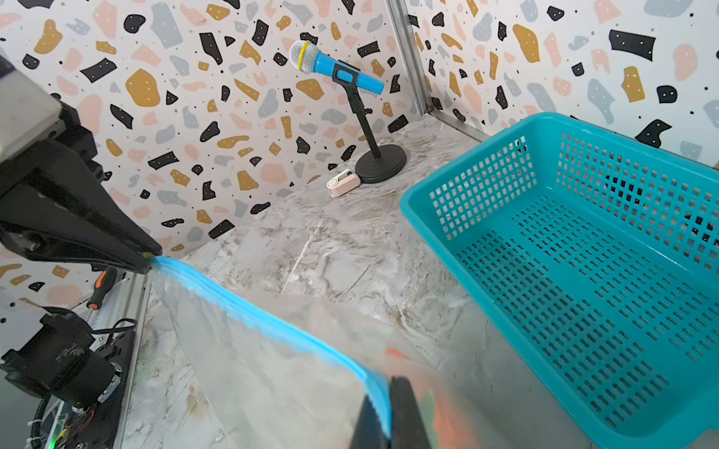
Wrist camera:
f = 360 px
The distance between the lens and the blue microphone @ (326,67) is 24.6 inches.
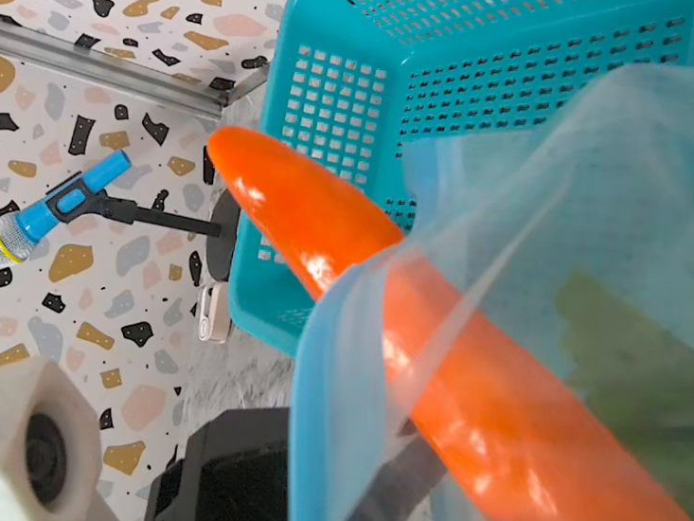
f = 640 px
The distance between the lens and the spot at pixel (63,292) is 31.8 inches.
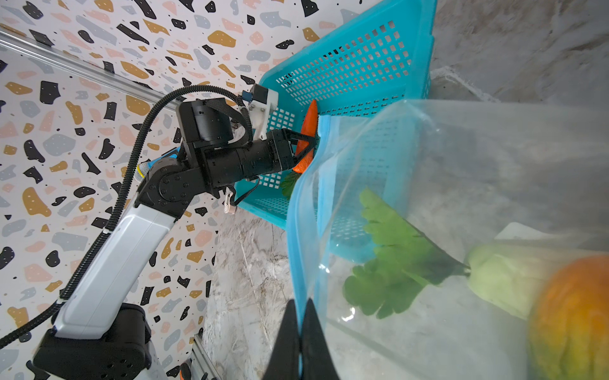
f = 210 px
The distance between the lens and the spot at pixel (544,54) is 8.0 inches.
